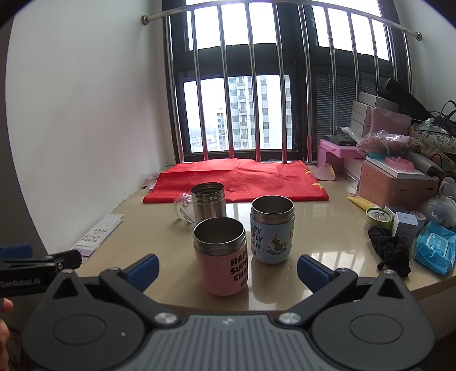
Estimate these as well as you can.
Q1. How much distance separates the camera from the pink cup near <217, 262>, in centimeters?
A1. I'd say 29.6 centimeters.

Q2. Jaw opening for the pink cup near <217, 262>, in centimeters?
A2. I'd put it at 7.6 centimeters.

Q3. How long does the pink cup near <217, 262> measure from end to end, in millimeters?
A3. 132 millimeters end to end.

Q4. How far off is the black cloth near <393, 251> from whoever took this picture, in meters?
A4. Roughly 0.328 meters from the viewpoint.

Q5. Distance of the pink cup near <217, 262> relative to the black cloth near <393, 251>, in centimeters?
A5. I get 35.0 centimeters.

